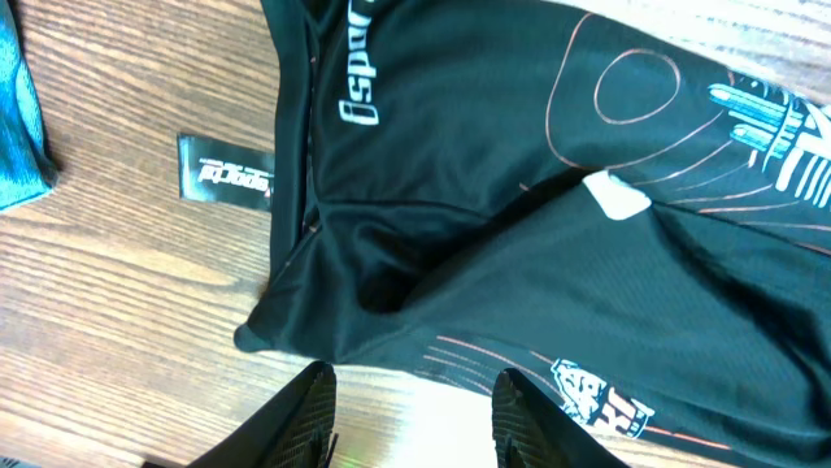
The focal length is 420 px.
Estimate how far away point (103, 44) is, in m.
0.169
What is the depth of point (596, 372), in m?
0.203
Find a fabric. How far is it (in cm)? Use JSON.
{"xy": [465, 267], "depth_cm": 17.9}
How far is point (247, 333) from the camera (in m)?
0.231
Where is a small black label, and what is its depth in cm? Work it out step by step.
Position in the image: (226, 170)
Edge pixels: (179, 166), (273, 179)
Size in the image = √((273 - 179)² + (179 - 166)²) = 95 px
True size ≈ 4.4 cm
Depth = focal length · true size / size in the image = 420 · 4.4 / 95 = 19.5 cm
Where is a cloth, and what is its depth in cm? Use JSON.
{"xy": [27, 168], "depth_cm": 18.0}
